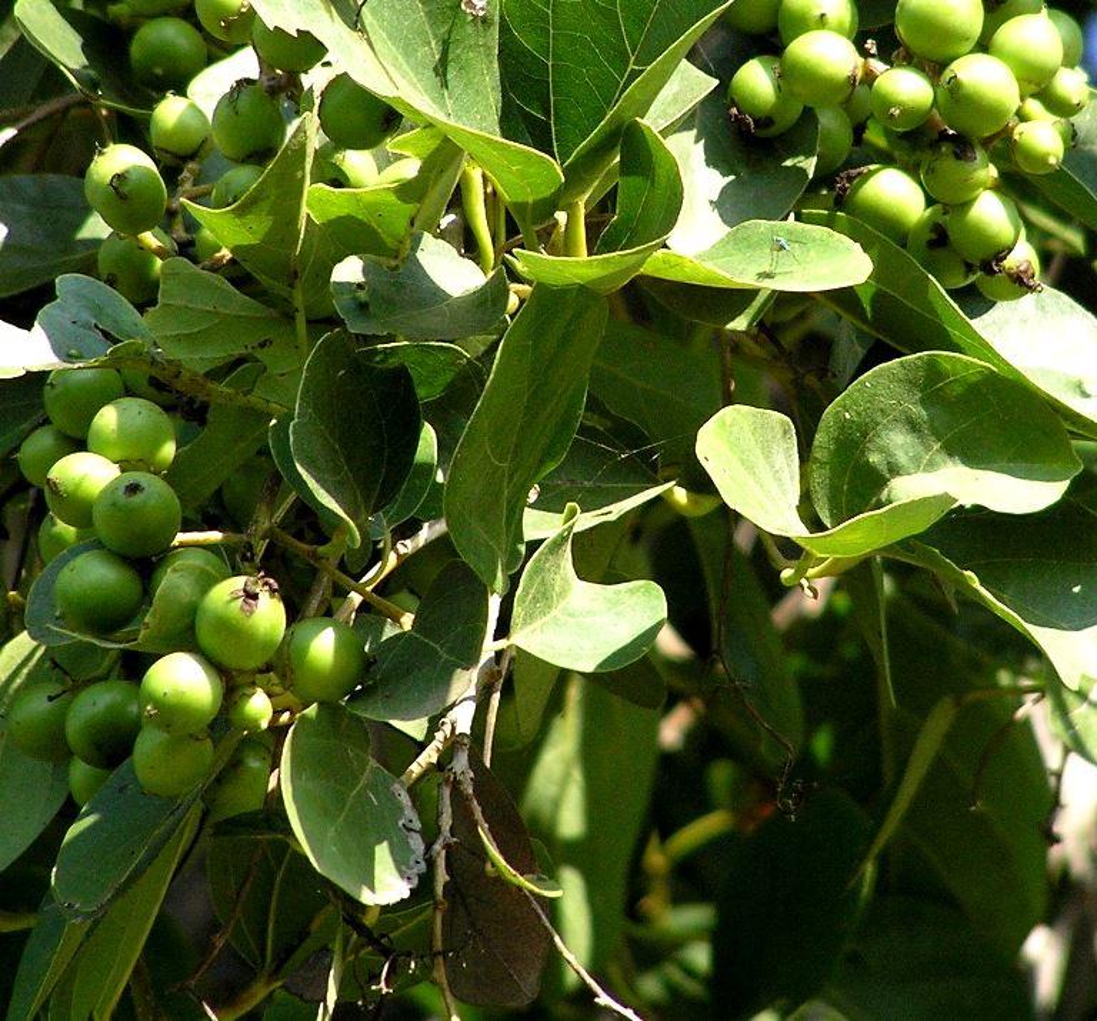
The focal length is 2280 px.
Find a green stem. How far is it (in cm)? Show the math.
Location: (477, 216)
Endpoints: (467, 163), (487, 273)
Span in pixels = √((487 - 467)² + (273 - 163)²) = 112 px
Physical span ≈ 2.0 cm
Depth = focal length · physical span / span in pixels = 2280 · 2.0 / 112 = 40.7 cm
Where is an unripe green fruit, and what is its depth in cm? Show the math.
Location: (126, 189)
Endpoints: (102, 149), (150, 229)
Span in pixels = √((150 - 102)² + (229 - 149)²) = 93 px
Physical span ≈ 1.6 cm
Depth = focal length · physical span / span in pixels = 2280 · 1.6 / 93 = 39.2 cm
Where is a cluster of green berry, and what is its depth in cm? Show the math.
Location: (192, 616)
Endpoints: (54, 371), (234, 813)
Span in pixels = √((234 - 54)² + (813 - 371)²) = 477 px
Physical span ≈ 8.0 cm
Depth = focal length · physical span / span in pixels = 2280 · 8.0 / 477 = 38.2 cm
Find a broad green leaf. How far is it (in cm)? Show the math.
Location: (520, 426)
Endpoints: (472, 566), (572, 289)
Span in pixels = √((572 - 472)² + (566 - 289)²) = 294 px
Physical span ≈ 4.8 cm
Depth = focal length · physical span / span in pixels = 2280 · 4.8 / 294 = 37.2 cm
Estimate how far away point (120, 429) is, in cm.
39.5
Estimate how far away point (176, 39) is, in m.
0.461
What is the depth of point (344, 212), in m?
0.383
